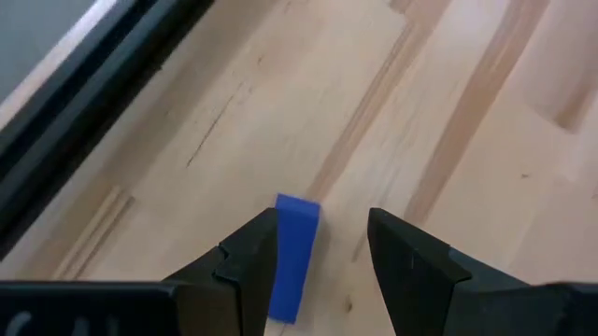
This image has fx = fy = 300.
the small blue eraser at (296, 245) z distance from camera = 11.8 centimetres.
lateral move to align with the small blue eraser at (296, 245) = 1.2 centimetres left.
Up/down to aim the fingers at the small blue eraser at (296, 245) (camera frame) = Down.
